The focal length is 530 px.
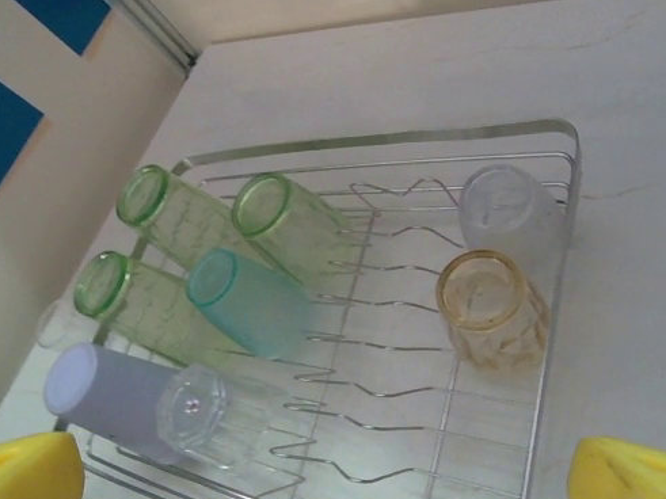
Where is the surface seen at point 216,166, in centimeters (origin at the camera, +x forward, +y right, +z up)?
(72.2, -15.8, 11.2)

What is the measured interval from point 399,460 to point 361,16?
56.1 cm

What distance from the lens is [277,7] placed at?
762mm

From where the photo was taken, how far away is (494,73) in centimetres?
55.0

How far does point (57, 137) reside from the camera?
80.0cm

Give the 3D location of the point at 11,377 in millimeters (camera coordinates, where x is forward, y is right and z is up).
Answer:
(787, -491, -196)

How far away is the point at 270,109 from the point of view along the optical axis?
2.362 ft

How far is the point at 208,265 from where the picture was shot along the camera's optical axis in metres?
0.44

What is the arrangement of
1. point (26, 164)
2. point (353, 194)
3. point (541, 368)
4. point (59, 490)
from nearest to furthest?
point (59, 490), point (541, 368), point (353, 194), point (26, 164)

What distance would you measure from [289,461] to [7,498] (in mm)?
415

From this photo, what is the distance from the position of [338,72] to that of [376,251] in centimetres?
28.1

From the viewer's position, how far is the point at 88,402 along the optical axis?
0.40 metres

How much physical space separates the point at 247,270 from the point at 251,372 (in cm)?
13.8

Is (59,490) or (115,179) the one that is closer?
(59,490)

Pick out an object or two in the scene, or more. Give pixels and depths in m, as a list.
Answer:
- silver dish rack (575, 168): 0.449 m

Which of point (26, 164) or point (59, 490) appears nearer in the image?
point (59, 490)

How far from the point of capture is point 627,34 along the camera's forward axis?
1.617 feet

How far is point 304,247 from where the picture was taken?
463mm
